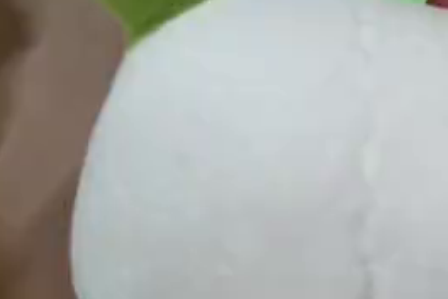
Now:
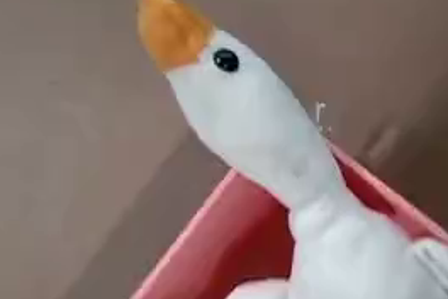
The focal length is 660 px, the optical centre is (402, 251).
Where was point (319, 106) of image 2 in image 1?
out of view
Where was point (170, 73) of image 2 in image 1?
out of view
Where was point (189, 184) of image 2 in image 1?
out of view
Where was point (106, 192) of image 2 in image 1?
out of view
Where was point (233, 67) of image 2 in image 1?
out of view
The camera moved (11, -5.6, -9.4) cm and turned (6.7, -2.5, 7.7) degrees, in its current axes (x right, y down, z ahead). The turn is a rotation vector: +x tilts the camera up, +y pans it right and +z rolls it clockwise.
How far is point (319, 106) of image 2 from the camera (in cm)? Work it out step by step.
Match in image 1: out of view, so can't triangulate
Estimated depth: about 44.0 cm
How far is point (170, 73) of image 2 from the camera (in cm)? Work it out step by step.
Match in image 1: out of view, so can't triangulate
Estimated depth: about 29.4 cm
